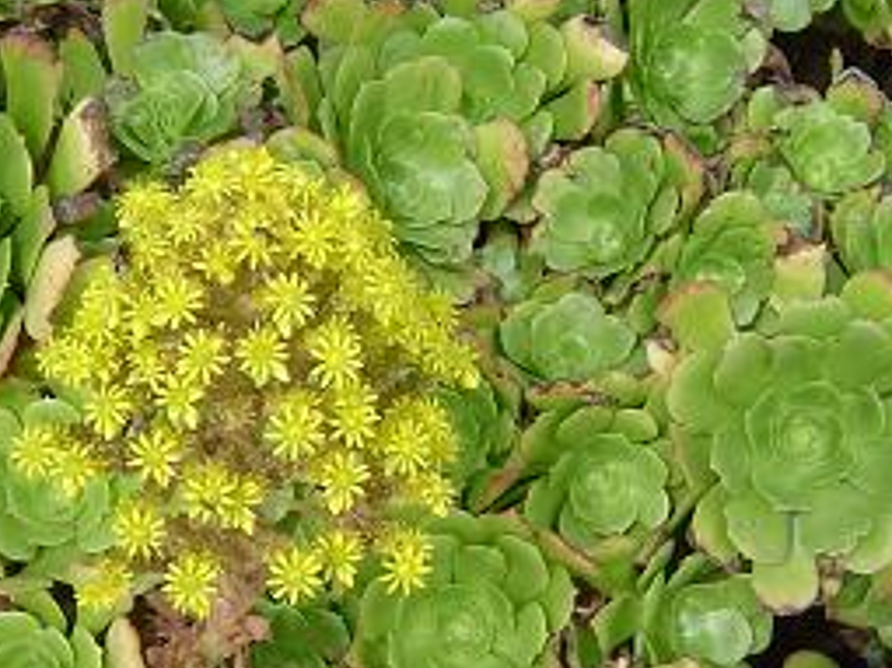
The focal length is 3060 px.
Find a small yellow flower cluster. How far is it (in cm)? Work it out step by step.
Pixel: (257, 389)
Edge pixels: (239, 145), (278, 599)
Span in the image = √((278 - 239)² + (599 - 145)²) = 456 px
Real span ≈ 12.7 cm
Distance = focal length · real span / span in the image = 3060 · 12.7 / 456 = 85.2 cm
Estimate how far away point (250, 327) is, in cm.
84.7
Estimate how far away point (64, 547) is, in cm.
92.3
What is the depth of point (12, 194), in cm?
92.8
